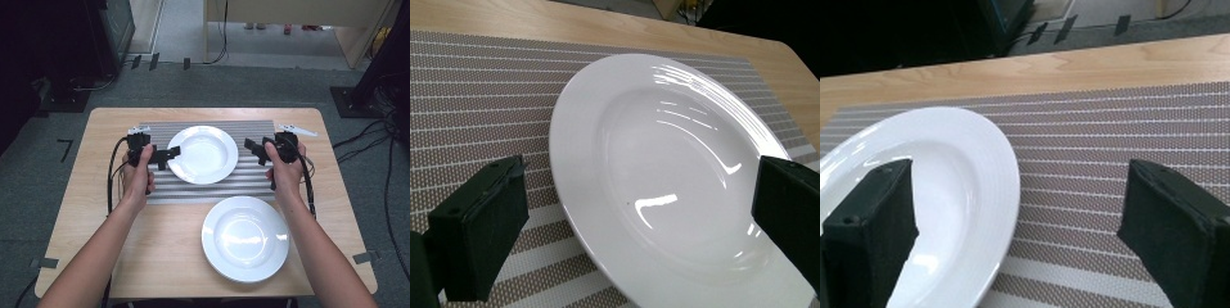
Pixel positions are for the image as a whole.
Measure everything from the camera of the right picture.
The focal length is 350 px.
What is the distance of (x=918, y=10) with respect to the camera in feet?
4.101

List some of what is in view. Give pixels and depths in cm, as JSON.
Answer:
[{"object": "white plate", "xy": [924, 203], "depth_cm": 25.6}, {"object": "placemat", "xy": [1164, 130], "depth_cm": 24.2}]

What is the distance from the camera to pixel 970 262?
18.2 centimetres

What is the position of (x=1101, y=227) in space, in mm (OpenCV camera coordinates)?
(44, 43, 209)

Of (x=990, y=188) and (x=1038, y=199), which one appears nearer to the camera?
(x=990, y=188)

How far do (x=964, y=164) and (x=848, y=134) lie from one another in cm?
20.6

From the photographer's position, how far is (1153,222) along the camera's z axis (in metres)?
0.087

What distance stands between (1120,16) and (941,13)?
0.744m

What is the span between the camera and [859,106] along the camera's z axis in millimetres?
407

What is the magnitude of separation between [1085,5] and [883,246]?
176.0 centimetres

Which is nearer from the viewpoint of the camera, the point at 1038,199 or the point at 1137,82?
the point at 1038,199

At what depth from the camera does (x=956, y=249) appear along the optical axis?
22.0cm

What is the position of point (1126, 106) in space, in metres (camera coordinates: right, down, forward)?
(0.075, -0.035, 0.268)

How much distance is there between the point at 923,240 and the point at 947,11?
119.4 centimetres

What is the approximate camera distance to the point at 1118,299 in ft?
0.591

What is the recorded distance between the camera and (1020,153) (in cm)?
26.9

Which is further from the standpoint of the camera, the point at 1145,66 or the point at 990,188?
the point at 1145,66

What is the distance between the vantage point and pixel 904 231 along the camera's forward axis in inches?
3.38
